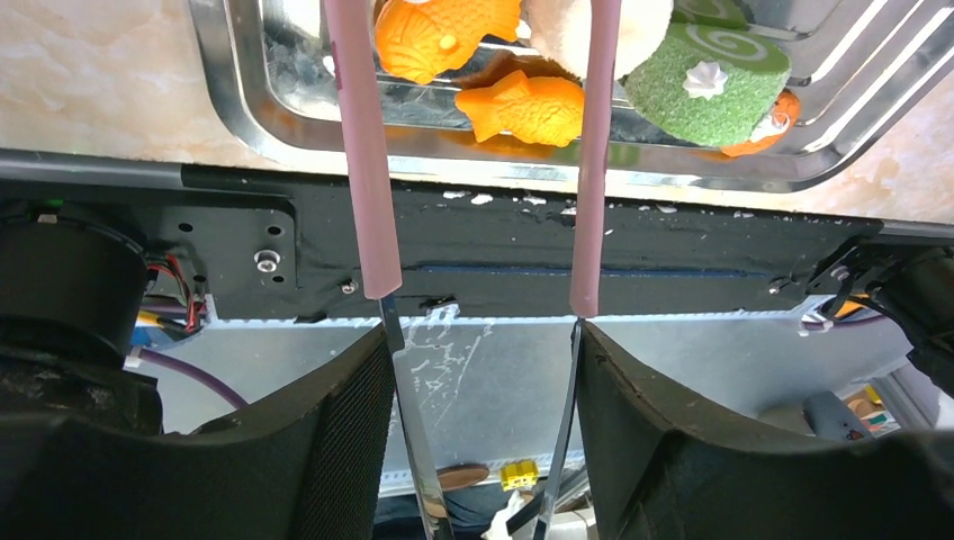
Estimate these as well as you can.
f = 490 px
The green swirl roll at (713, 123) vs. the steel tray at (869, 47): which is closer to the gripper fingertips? the green swirl roll
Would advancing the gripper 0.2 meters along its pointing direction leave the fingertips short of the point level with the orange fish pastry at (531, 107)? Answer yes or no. no
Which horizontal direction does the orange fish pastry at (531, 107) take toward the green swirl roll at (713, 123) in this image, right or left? right
